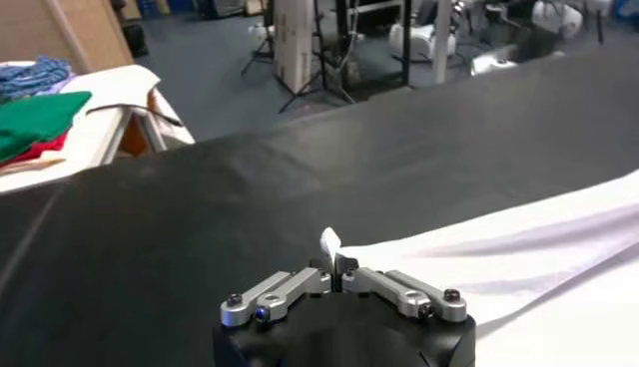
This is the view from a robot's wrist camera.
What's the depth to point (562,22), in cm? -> About 173.1cm.
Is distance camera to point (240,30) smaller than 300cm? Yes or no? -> No
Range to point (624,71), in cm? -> I'd estimate 53.0cm.
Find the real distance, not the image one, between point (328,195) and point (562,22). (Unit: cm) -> That's roughly 206.0cm.
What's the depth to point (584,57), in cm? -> 59.0cm or so.
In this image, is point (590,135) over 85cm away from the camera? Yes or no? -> No
